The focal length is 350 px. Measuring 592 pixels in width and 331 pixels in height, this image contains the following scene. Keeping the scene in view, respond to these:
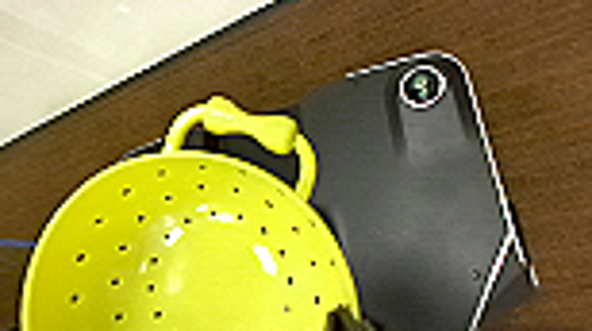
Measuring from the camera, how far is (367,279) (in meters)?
0.41

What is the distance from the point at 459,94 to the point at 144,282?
16.07 inches

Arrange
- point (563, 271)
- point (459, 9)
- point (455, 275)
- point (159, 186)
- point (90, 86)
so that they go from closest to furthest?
1. point (159, 186)
2. point (455, 275)
3. point (563, 271)
4. point (459, 9)
5. point (90, 86)

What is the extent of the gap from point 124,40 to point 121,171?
893 mm

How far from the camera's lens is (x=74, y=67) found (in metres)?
0.94

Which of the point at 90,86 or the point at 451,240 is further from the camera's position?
the point at 90,86

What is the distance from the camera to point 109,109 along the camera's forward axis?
101.9 cm

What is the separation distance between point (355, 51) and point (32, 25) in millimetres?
758

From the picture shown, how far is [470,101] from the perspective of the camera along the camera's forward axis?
0.42 metres

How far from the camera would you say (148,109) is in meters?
0.96

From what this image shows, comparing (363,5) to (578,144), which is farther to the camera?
(363,5)

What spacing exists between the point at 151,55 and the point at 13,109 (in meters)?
0.51

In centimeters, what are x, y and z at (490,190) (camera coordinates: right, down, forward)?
(21.8, 2.8, 38.5)

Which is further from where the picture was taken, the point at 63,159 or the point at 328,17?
the point at 63,159

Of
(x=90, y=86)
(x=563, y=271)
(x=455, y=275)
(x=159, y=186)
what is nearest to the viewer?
(x=159, y=186)

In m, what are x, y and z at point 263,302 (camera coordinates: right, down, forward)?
(-0.014, 0.060, 0.151)

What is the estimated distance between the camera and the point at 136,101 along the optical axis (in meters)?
0.98

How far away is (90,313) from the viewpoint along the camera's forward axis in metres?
0.14

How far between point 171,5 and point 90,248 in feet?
2.68

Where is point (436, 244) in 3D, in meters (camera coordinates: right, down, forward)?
(0.160, 0.090, 0.391)

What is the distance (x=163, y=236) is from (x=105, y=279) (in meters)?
0.03

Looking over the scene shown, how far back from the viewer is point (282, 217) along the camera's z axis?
143 mm

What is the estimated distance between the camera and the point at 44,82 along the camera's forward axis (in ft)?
3.23
